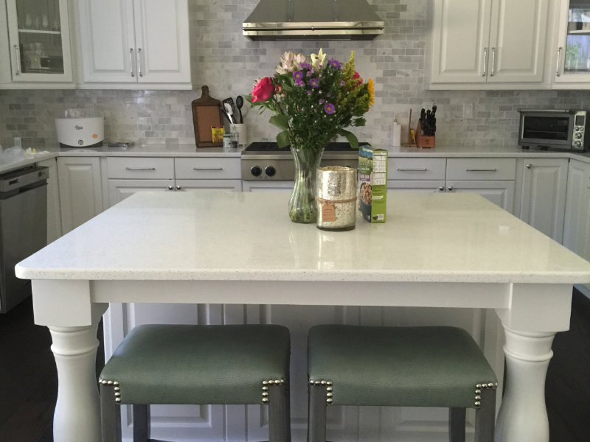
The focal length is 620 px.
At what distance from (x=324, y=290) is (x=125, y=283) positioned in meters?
0.50

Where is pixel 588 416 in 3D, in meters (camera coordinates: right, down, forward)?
(1.19, 0.80, 2.51)

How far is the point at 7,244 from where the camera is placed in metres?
3.54

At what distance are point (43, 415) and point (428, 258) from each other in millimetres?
1804

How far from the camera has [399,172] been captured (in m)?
4.16

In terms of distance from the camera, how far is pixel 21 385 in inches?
109

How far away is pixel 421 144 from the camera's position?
14.6ft

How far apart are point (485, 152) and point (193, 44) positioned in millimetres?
2216

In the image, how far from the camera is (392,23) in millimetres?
4547

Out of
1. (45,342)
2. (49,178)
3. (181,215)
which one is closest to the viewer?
(181,215)

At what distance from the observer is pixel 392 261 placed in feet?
5.05

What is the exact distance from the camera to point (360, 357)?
1.62m

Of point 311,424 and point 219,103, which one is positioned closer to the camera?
point 311,424

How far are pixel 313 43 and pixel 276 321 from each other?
3084 millimetres

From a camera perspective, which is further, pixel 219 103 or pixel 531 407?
pixel 219 103

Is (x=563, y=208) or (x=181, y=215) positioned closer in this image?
(x=181, y=215)

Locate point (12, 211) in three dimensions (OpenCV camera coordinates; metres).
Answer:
(-1.63, -0.06, 3.56)

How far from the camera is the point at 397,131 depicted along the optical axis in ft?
14.9

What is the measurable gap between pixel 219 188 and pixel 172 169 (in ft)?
1.13

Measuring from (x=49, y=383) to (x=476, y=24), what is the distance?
3.44 m

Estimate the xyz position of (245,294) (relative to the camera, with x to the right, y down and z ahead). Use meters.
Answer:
(-0.12, 0.18, 1.54)

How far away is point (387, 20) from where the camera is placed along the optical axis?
14.9ft

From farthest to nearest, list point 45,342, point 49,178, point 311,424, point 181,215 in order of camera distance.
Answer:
point 49,178, point 45,342, point 181,215, point 311,424
